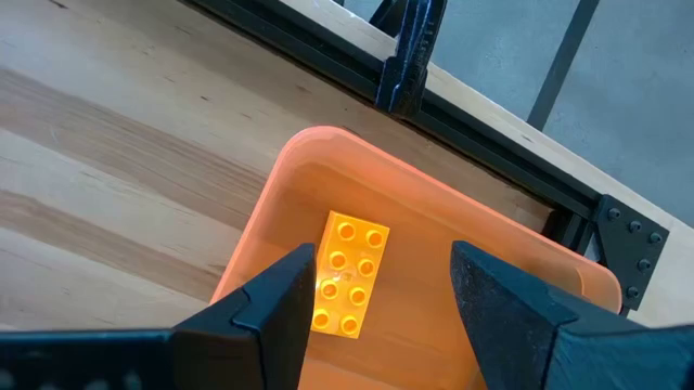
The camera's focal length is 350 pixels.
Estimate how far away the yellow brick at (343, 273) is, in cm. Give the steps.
Real size: about 6.3 cm
Opposite edges: (326, 332), (360, 219)
Apparent size = sqrt((360 - 326)^2 + (332 - 219)^2) = 118 px
Distance = focal length * real size / apparent size = 350 * 6.3 / 118 = 18.7 cm
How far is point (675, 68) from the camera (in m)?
1.391
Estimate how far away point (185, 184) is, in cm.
19.0
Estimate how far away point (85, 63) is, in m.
0.175
